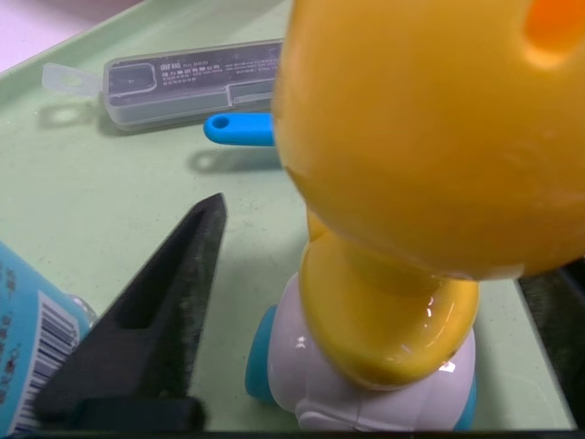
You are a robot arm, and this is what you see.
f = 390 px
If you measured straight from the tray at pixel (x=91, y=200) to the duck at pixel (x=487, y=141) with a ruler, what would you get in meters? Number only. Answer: 0.148
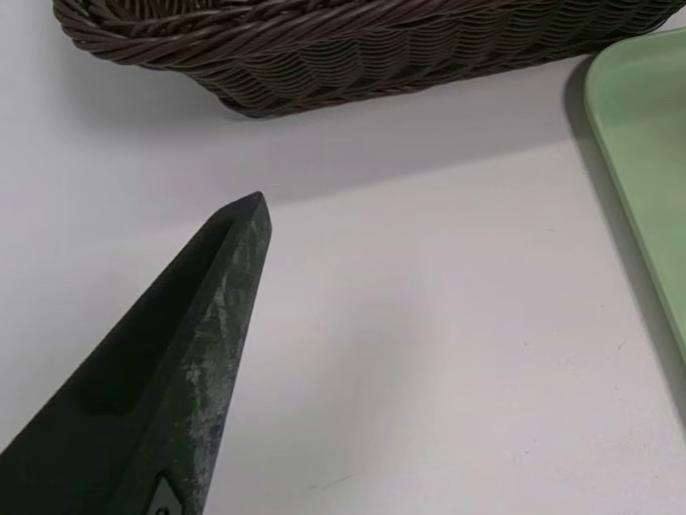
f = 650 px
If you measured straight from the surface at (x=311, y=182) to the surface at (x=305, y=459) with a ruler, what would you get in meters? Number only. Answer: 0.126
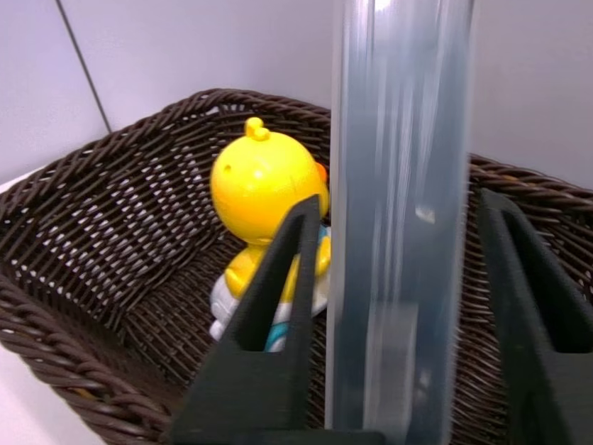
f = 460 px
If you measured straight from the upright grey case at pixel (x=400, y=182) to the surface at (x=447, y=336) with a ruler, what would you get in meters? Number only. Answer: 0.039
